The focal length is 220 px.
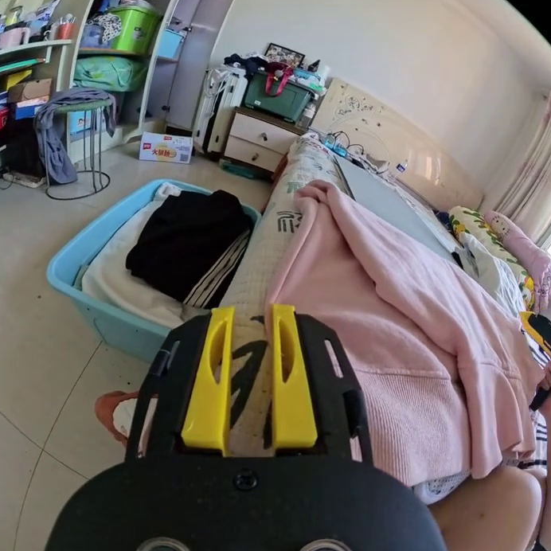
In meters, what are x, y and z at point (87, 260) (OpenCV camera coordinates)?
(-0.474, -0.053, 0.445)

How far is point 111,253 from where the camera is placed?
1.540ft

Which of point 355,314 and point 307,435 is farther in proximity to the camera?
point 355,314

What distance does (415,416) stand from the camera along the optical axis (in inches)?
4.60

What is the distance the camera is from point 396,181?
2.016 meters

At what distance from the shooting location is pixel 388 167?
173.4cm

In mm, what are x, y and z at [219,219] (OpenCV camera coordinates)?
(-150, -156, 592)

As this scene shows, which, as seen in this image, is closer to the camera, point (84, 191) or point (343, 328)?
point (343, 328)

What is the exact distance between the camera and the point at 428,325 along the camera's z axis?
17.5cm

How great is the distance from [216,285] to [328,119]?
2.083 metres

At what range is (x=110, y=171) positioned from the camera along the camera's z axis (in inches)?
46.49

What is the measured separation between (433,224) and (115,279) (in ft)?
5.397

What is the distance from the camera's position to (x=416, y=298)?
18.7 cm

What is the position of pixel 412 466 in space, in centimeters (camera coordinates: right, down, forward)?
(8.5, 10.6, 8.6)

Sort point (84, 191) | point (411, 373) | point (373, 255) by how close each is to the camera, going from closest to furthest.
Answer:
1. point (411, 373)
2. point (373, 255)
3. point (84, 191)

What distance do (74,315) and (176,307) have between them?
0.436 metres

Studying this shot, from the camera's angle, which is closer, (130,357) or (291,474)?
(291,474)

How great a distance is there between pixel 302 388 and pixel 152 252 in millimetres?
480

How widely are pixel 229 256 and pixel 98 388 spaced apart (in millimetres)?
510

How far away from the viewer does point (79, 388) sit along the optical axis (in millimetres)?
394

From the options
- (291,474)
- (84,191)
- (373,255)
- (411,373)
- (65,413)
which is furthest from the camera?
(84,191)

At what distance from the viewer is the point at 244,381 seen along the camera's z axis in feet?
0.448

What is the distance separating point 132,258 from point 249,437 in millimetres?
462
